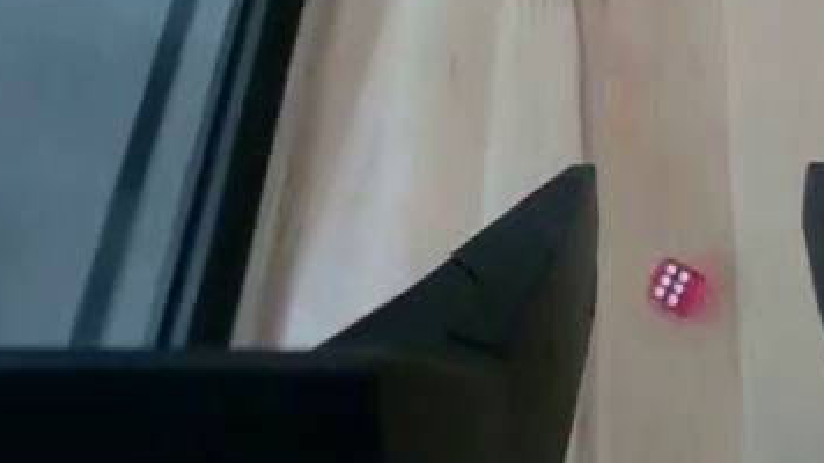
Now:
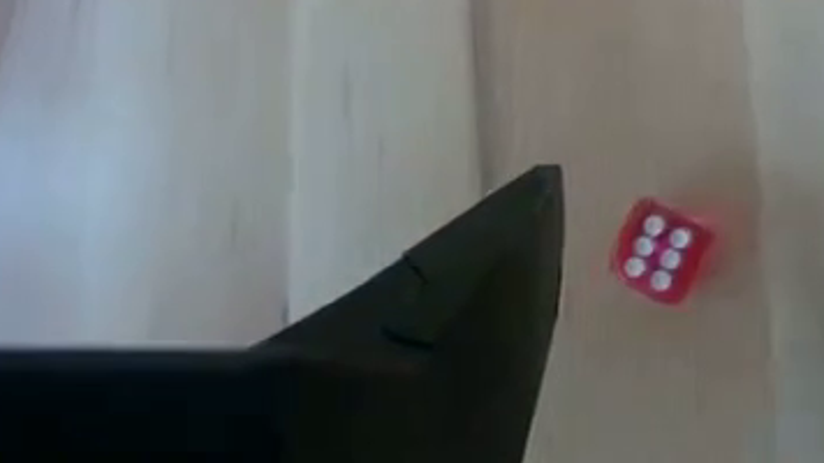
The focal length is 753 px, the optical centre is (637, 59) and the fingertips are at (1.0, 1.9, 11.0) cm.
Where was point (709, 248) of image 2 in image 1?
[702, 285]
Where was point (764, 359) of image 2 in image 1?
[734, 355]
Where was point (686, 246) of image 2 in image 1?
[688, 281]
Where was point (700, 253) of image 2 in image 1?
[697, 287]
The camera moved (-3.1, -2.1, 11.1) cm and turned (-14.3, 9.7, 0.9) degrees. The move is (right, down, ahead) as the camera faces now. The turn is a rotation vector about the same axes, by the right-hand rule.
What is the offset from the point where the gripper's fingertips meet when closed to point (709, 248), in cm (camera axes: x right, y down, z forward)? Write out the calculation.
Same point in image 1: (702, 285)
Lens distortion: small
With the camera's turn undone = (702, 285) rotated by (14.3, -9.7, -0.9) degrees = (575, 90)
Shift in y = 90 - 248 = -158 px
Pixels from centre = 90 - 59 = 31 px
Depth = (focal length * move down - pixels from centre * move ahead) / shift = (753 * (-2.1) - 31 * 11.1) / (-158) = (-1581.3 - 344.1) / (-158) = -1925.4 / (-158) = 12.2 cm
Right of the camera = (x - centre x) * depth / focal length = (709 - 637) * 12.2 / 753 = 1.2 cm
Down from the camera = (y - centre y) * depth / focal length = (248 - 59) * 12.2 / 753 = 3.1 cm
From the fingertips = (right, down, depth) - fingertips = (1.2, 3.1, 12.2) - (1.0, 1.9, 11.0) = (0.2, 1.2, 1.2) cm
Between the fingers? maybe
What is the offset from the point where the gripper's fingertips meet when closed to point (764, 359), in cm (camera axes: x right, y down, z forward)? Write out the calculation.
Same point in image 1: (734, 355)
Lens distortion: small
With the camera's turn undone = (734, 355) rotated by (14.3, -9.7, -0.9) degrees = (606, 151)
Shift in y = 151 - 359 = -208 px
Pixels from centre = 151 - 59 = 92 px
Depth = (focal length * move down - pixels from centre * move ahead) / shift = (753 * (-2.1) - 92 * 11.1) / (-208) = (-1581.3 - 1021.2) / (-208) = -2602.5 / (-208) = 12.5 cm
Right of the camera = (x - centre x) * depth / focal length = (764 - 637) * 12.5 / 753 = 2.1 cm
Down from the camera = (y - centre y) * depth / focal length = (359 - 59) * 12.5 / 753 = 5.0 cm
From the fingertips = (right, down, depth) - fingertips = (2.1, 5.0, 12.5) - (1.0, 1.9, 11.0) = (1.1, 3.1, 1.5) cm
Between the fingers? no
